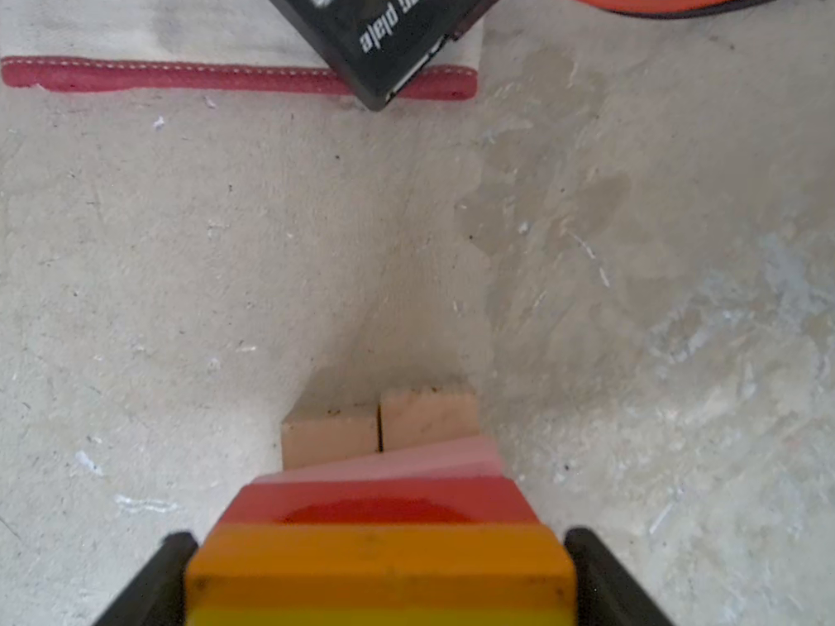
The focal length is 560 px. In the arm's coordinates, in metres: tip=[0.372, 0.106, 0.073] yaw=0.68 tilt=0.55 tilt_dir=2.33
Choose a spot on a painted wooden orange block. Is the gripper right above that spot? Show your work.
Painted wooden orange block: pixel (379, 571)
Going straight down, the gripper lands at: (369, 567)
Offset right in the image ~ 0.002 m
Offset up in the image ~ 0.006 m
Image right, in the arm's axes = (cos(yaw), sin(yaw)) = (cos(0.68), sin(0.68)) = (0.778, 0.629)
Image up, in the arm's axes = (-sin(yaw), cos(yaw)) = (-0.629, 0.778)
Move = offset right * image right + offset up * image up = 0.002 * (0.778, 0.629) + 0.006 * (-0.629, 0.778) = (-0.002, 0.006) m
New position = tip + move = (0.372, 0.106) + (-0.002, 0.006) = (0.370, 0.112) m
Distance to move = sqrt((-0.002)**2 + 0.006**2) = 0.006 m
Lined up (within 0.02 m)? 0.006 < 0.02, so yes
